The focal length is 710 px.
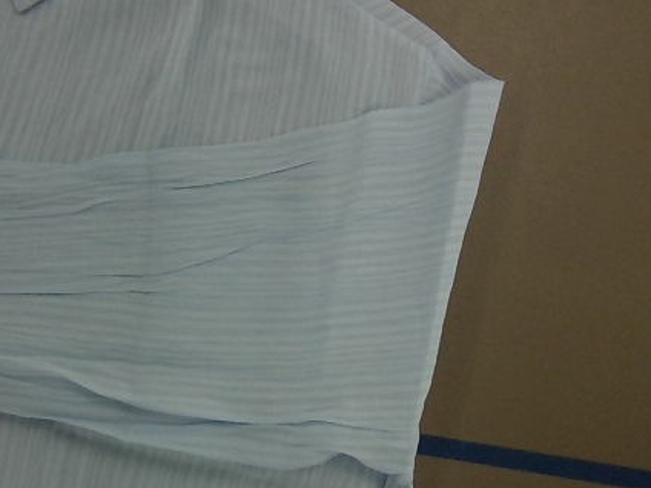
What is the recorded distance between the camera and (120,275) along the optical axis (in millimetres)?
334

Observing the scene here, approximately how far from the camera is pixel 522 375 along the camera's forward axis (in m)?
0.35

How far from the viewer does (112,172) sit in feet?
1.12

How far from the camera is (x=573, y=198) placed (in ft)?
1.20

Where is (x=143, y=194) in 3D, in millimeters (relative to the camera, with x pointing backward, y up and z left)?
(-341, 24, 88)

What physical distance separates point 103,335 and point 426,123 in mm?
186

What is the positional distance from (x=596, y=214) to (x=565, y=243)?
0.02 meters

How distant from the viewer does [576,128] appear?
372 millimetres

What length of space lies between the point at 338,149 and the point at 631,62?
0.16 meters

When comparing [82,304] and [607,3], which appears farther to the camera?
[607,3]

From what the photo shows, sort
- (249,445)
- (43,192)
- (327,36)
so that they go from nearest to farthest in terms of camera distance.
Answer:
(249,445) → (43,192) → (327,36)

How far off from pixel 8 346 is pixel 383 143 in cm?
20.2

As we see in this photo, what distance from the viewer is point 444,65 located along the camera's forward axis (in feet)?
1.21

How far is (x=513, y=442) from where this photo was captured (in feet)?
1.12

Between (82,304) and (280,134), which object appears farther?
(280,134)

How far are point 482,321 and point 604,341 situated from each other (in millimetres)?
61

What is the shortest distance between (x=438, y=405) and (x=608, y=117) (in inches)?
6.78

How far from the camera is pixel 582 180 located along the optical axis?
1.205 feet

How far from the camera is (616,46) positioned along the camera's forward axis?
0.38 metres

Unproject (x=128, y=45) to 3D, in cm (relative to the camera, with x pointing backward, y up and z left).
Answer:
(-35.4, 9.9, 9.8)

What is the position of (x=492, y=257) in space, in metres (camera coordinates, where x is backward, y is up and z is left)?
(-0.356, -0.007, -0.082)

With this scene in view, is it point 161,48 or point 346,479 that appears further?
point 161,48

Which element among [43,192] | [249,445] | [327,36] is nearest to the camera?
[249,445]
